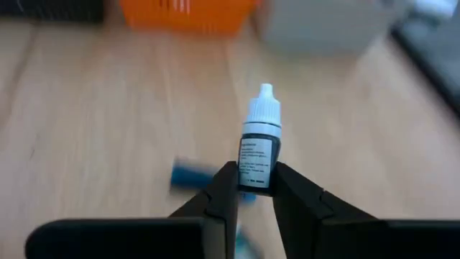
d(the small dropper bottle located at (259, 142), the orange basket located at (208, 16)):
8.1 in
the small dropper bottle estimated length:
1.9 in
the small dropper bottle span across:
0.6 in
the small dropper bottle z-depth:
3.8 in
